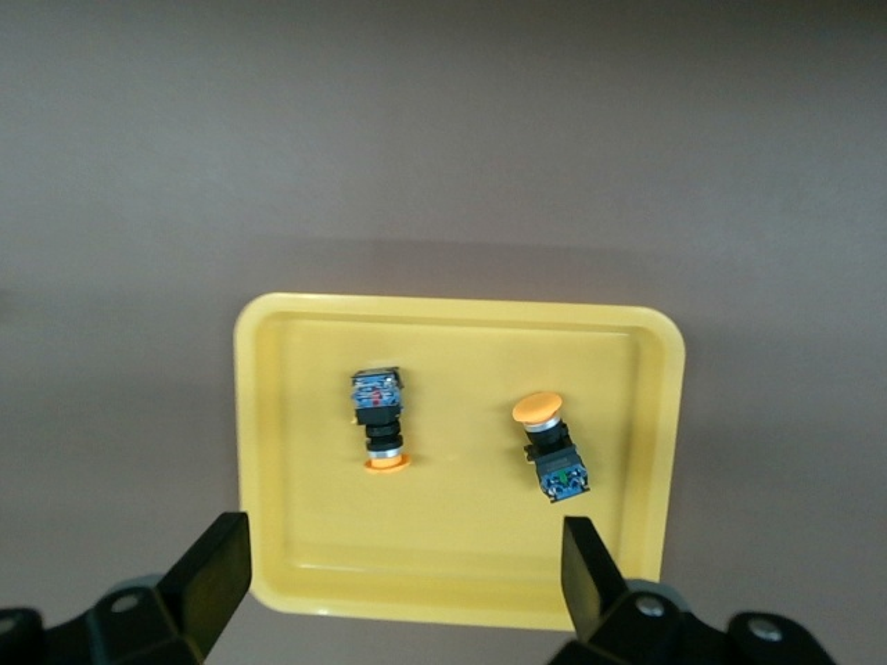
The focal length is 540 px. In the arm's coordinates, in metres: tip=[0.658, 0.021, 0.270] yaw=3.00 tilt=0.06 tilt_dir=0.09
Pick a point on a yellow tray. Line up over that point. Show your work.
Yellow tray: at (451, 539)
Where the gripper would land: (451, 365)
Gap right in the picture ≈ -0.001 m
Gap up in the picture ≈ -0.151 m
Picture right, in the arm's axes = (cos(yaw), sin(yaw)) = (cos(3.00), sin(3.00)) = (-0.990, 0.141)
Picture up, in the arm's axes = (-sin(yaw), cos(yaw)) = (-0.141, -0.990)
Move = gap right × picture right + gap up × picture up = -0.001 × (-0.990, 0.141) + (-0.151) × (-0.141, -0.990) = (0.022, 0.149) m
New position = tip + move = (0.658, 0.021) + (0.022, 0.149) = (0.680, 0.170) m
Length of the move = √(0.022² + 0.149²) = 0.151 m
Lined up before moving (within 0.02 m)? 0.151 ≥ 0.02, so no
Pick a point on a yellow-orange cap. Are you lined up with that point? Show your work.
Yellow-orange cap: at (534, 409)
Where the gripper would land: (451, 365)
Gap right in the picture ≈ 0.064 m
Gap up in the picture ≈ -0.028 m
Picture right, in the arm's axes = (cos(yaw), sin(yaw)) = (cos(3.00), sin(3.00)) = (-0.990, 0.141)
Picture up, in the arm's axes = (-sin(yaw), cos(yaw)) = (-0.141, -0.990)
Move = gap right × picture right + gap up × picture up = 0.064 × (-0.990, 0.141) + (-0.028) × (-0.141, -0.990) = (-0.059, 0.037) m
New position = tip + move = (0.658, 0.021) + (-0.059, 0.037) = (0.599, 0.058) m
Length of the move = √((-0.059)² + 0.037²) = 0.070 m
Lined up (within 0.02 m)? 0.070 ≥ 0.02, so no
